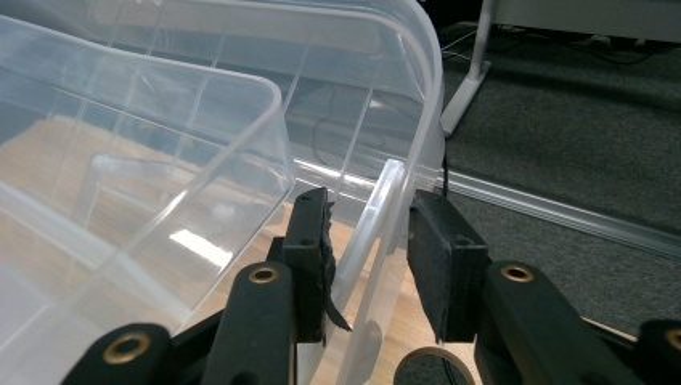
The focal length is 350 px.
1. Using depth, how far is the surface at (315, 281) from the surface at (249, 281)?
0.6 in
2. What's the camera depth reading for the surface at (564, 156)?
44.1 in
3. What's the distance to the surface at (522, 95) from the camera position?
52.2 in
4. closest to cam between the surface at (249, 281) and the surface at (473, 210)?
the surface at (249, 281)
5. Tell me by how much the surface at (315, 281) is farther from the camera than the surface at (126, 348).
0.8 in
